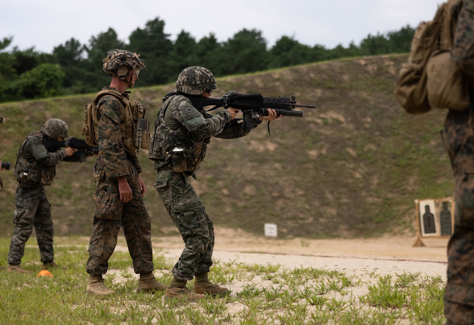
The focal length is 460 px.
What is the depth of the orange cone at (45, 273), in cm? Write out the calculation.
Edges: (37, 274), (52, 275)
Actual span ≈ 23.5 cm
Span in pixels = √((52 − 37)² + (275 − 274)²) = 15 px
Depth = focal length × actual span / span in pixels = 460 × 23.5 / 15 = 720.7 cm
